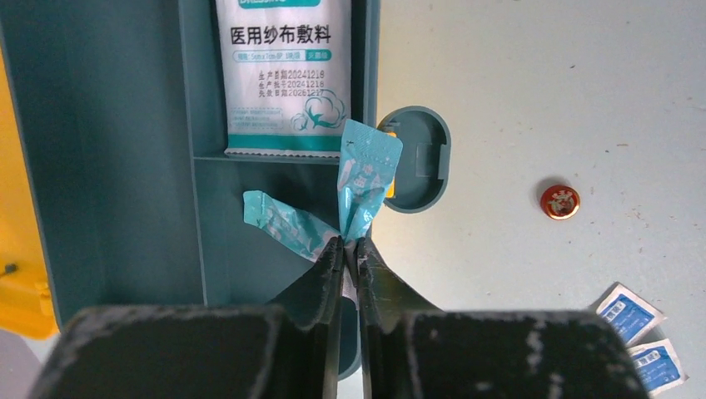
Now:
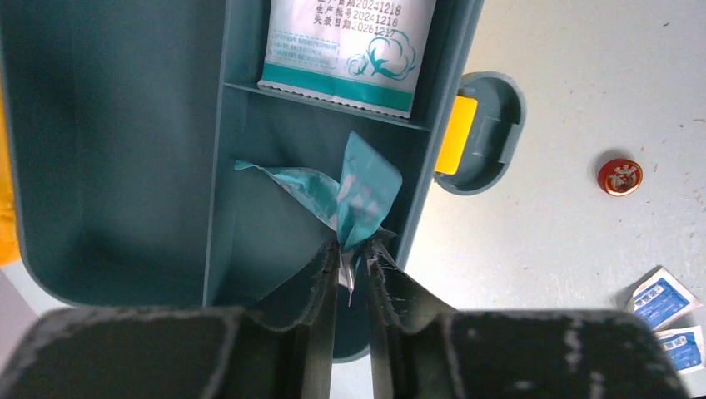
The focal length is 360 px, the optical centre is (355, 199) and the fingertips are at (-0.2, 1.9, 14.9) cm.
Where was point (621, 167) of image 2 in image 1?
[558, 193]
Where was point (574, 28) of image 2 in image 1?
[493, 76]
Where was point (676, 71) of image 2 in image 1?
[591, 104]
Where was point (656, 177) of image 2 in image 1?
[595, 199]
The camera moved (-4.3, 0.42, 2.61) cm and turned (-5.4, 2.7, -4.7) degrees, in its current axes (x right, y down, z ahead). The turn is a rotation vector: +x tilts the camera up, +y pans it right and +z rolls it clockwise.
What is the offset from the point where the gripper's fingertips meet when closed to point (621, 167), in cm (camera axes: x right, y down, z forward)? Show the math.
Match in image 1: (558, 193)
Lens distortion: small
Without the rotation = (558, 193) rotated by (5.4, -2.7, 4.7) degrees = (538, 175)
Disparity in x = 538 - 621 = -83 px
Pixels from centre = 538 - 355 = 183 px
Depth = (focal length * move right - pixels from centre * move ahead) / disparity = (360 * (-4.3) - 183 * 2.61) / (-83) = (-1548 - 477.63) / (-83) = -2025.63 / (-83) = 24.4 cm
Right of the camera: about 18.3 cm
Down from the camera: about -2.2 cm
Offset = (right, down, depth) - fingertips = (18.3, -2.2, 24.4) - (-0.2, 1.9, 14.9) = (18.5, -4.1, 9.5) cm
Is that point where the fingertips would close? no
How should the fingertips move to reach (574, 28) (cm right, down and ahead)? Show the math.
Match in image 1: (493, 76)
Lens distortion: small
Without the rotation = (493, 76) rotated by (5.4, -2.7, 4.7) degrees = (490, 51)
Disparity in x = 490 - 574 = -84 px
Pixels from centre = 490 - 355 = 135 px
Depth = (focal length * move right - pixels from centre * move ahead) / disparity = (360 * (-4.3) - 135 * 2.61) / (-84) = (-1548 - 352.35) / (-84) = -1900.35 / (-84) = 22.6 cm
Right of the camera: about 14.0 cm
Down from the camera: about -10.9 cm
Offset = (right, down, depth) - fingertips = (14.0, -10.9, 22.6) - (-0.2, 1.9, 14.9) = (14.2, -12.8, 7.7) cm
Is that point where the fingertips would close? no
